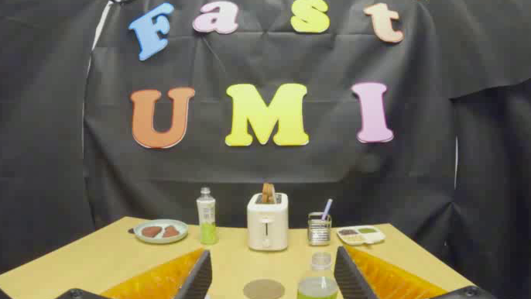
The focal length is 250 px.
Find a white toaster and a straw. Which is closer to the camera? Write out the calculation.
White toaster: at (268, 220), depth ≈ 69.3 cm
Straw: at (327, 207), depth ≈ 81.9 cm
Compare the depths: 69.3 < 81.9
Closer: white toaster
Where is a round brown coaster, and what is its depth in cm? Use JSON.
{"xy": [264, 290], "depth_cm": 46.9}
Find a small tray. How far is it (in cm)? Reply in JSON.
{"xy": [361, 235], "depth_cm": 76.5}
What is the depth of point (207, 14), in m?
1.010
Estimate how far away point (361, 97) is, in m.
1.002
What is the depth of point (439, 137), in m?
0.954
